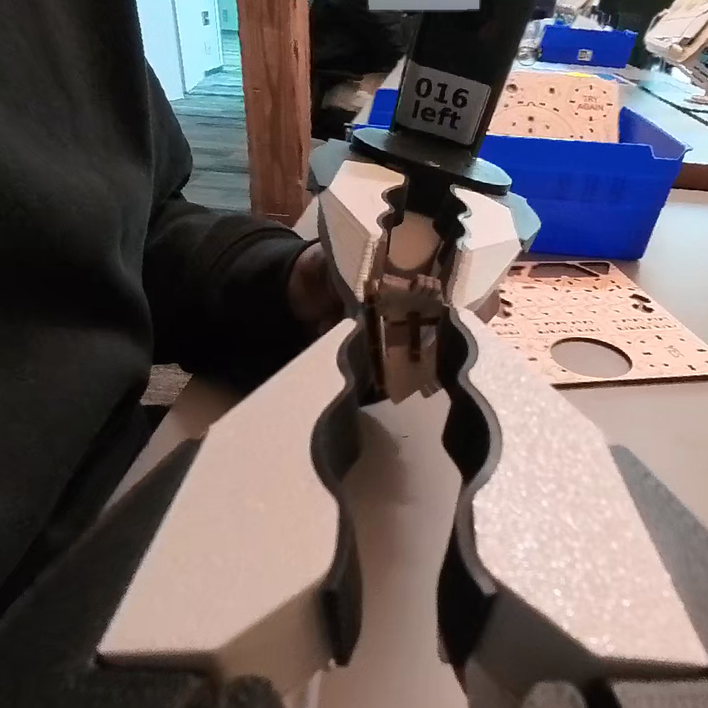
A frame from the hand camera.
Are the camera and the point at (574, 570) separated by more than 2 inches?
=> Yes
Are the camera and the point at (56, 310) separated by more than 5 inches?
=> Yes
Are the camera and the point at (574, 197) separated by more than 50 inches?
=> No
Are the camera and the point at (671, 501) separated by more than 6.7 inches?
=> No
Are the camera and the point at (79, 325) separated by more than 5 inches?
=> Yes
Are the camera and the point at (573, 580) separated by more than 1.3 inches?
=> Yes
